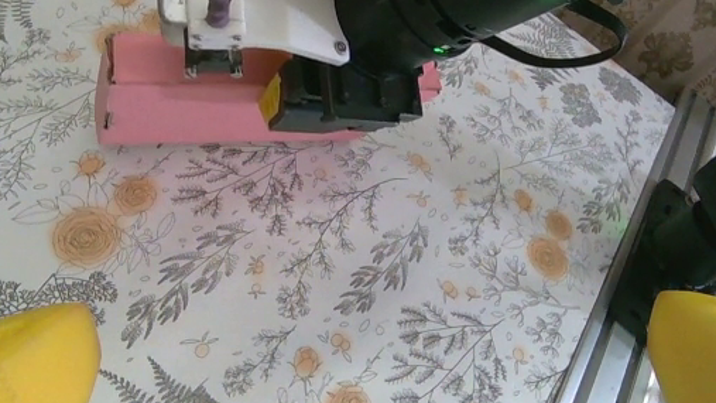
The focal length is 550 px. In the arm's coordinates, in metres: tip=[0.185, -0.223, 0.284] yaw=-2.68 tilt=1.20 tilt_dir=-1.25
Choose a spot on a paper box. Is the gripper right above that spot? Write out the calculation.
Paper box: at (171, 105)
Going straight down, the gripper lands: below the picture
Gap right in the picture ≈ -0.059 m
Gap up in the picture ≈ 0.185 m
Picture right, in the arm's axes = (cos(yaw), sin(yaw)) = (cos(-2.68), sin(-2.68)) = (-0.895, -0.445)
Picture up, in the arm's axes = (-sin(yaw), cos(yaw)) = (0.445, -0.895)
Move = gap right × picture right + gap up × picture up = -0.059 × (-0.895, -0.445) + 0.185 × (0.445, -0.895) = (0.135, -0.139) m
New position = tip + move = (0.185, -0.223) + (0.135, -0.139) = (0.320, -0.362) m
Distance to move = √(0.135² + (-0.139)²) = 0.194 m
Lined up (within 0.02 m)? 0.194 ≥ 0.02, so no
